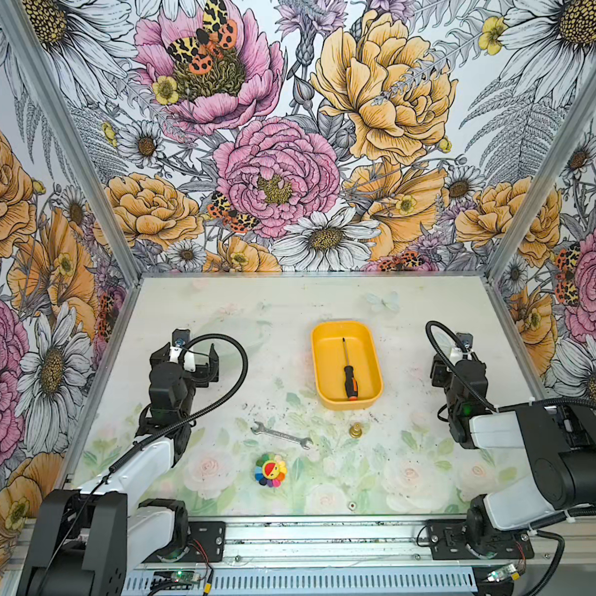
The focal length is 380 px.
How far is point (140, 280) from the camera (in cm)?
125.3
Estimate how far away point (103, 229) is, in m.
1.091
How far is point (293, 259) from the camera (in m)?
1.233
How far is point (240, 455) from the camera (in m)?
0.872
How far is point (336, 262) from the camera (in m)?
1.255
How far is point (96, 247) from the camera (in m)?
1.063
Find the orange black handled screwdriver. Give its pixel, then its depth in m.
(351, 388), 0.942 m
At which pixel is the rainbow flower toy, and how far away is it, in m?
(270, 467), 0.832 m
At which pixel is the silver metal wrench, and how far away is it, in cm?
(260, 429), 90.1 cm
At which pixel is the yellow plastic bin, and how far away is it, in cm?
(362, 348), 105.6 cm
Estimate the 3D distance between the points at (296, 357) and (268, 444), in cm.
24.9
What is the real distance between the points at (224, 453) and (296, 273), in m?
0.629
